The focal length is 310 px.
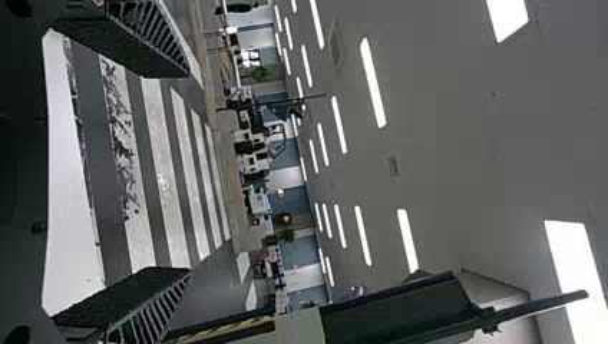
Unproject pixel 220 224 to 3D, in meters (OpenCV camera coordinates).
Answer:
(-1.535, 0.929, 5.387)

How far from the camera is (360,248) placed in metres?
6.945

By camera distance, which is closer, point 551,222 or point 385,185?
point 551,222

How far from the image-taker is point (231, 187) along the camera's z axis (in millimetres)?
7076

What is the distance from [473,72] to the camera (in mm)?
2349

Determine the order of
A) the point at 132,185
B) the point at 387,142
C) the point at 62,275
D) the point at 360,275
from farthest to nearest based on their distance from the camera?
1. the point at 360,275
2. the point at 387,142
3. the point at 132,185
4. the point at 62,275

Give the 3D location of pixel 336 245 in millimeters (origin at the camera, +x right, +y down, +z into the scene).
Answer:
(867, 2384, 9877)

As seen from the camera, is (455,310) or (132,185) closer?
(455,310)

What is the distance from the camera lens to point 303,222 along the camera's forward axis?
13.346 metres

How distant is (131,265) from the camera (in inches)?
84.24

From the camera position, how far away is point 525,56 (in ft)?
6.109

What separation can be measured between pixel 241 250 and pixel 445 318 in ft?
17.822

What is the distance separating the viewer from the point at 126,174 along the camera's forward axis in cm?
232.9

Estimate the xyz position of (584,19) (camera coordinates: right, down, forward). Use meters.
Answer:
(1.335, -0.735, 1.503)

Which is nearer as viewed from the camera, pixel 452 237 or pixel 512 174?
pixel 512 174

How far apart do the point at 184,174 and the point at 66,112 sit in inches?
137.91

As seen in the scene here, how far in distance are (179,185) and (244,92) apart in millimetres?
6033

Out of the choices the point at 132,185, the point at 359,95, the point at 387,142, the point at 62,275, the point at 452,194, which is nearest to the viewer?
the point at 62,275

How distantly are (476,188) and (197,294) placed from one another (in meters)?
3.022

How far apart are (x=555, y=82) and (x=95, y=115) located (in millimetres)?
2803

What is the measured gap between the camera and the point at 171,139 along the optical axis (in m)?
3.594

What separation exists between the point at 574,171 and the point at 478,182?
0.857 meters

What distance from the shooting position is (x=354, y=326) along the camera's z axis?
1.448 m
